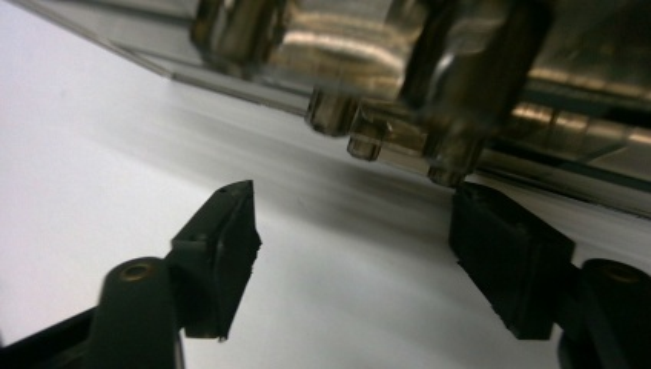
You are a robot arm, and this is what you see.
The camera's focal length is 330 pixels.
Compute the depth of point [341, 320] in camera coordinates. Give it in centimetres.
11.8 centimetres.
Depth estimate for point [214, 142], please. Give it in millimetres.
Its depth is about 144 millimetres.
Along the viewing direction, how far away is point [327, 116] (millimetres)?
Its depth is about 66 millimetres.
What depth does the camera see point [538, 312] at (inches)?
I'd estimate 2.6 inches.
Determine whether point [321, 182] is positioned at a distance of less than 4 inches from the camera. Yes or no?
No
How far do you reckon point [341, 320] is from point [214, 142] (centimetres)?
Approximately 8.9 centimetres.
